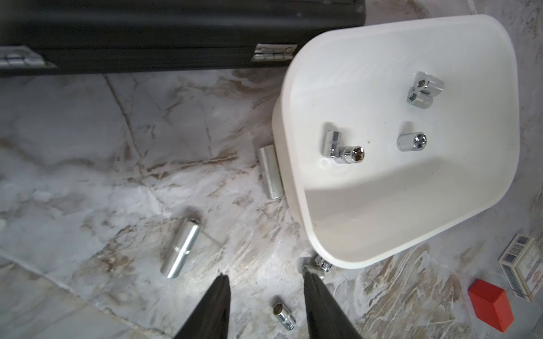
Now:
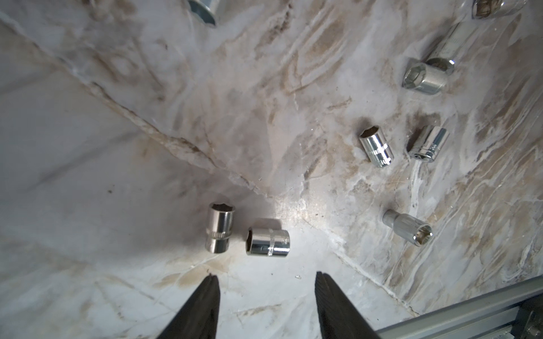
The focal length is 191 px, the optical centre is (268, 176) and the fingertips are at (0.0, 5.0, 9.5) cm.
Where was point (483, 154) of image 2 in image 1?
[373, 300]
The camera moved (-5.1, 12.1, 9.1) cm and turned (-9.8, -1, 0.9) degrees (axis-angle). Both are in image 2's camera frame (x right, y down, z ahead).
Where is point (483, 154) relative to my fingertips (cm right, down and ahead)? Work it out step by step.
Match in image 1: (373, 300)
Lens distortion: small
Corrected for the turn = (373, 300) rotated by (9.8, 1, -0.9) degrees = (369, 257)
Disparity in x = 369 − 483 = -114 px
Pixels from centre = 369 − 268 = 101 px
Depth = (focal length × move right − pixels from centre × move ahead) ÷ disparity = (191 × (-5.1) − 101 × 9.1) ÷ (-114) = (-974.1 − 919.1) ÷ (-114) = -1893.2 ÷ (-114) = 16.6 cm
Right of the camera ≈ 18.8 cm
Down from the camera ≈ -1.8 cm
Offset = (right, down, depth) − fingertips = (18.8, -1.8, 16.6) − (0.0, 5.0, 9.5) = (18.8, -6.8, 7.1) cm
Between the fingers? no
